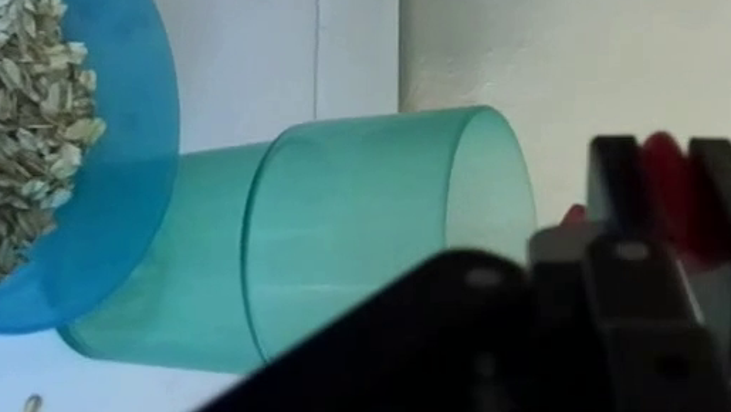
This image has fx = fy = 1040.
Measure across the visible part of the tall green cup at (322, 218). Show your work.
True size ≈ 14.6 cm
Endpoints: (67, 325), (515, 138)
Size in pixels = √((515 − 67)² + (325 − 138)²) = 485 px
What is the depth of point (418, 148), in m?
0.285
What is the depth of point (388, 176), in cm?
27.9
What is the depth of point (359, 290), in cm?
26.6
